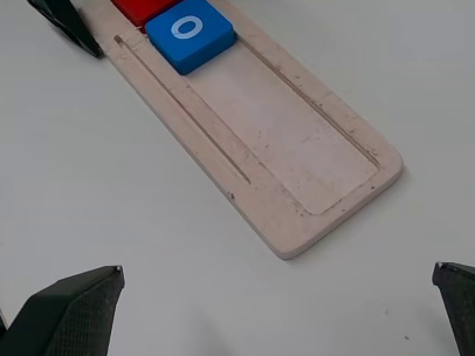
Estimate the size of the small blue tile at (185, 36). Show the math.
Actual size ≈ 3.5 cm
Endpoints: (161, 52), (221, 14)
Apparent size = √((221 - 161)² + (52 - 14)²) = 71 px
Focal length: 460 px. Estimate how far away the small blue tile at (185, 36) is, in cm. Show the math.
Depth = focal length · actual size / apparent size = 460 · 3.5 / 71 = 22.7 cm
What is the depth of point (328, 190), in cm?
18.5
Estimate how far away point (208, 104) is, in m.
0.210
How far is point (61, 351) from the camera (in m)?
0.068
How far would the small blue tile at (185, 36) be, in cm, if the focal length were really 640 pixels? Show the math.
Depth = focal length · actual size / apparent size = 640 · 3.5 / 71 = 31.5 cm
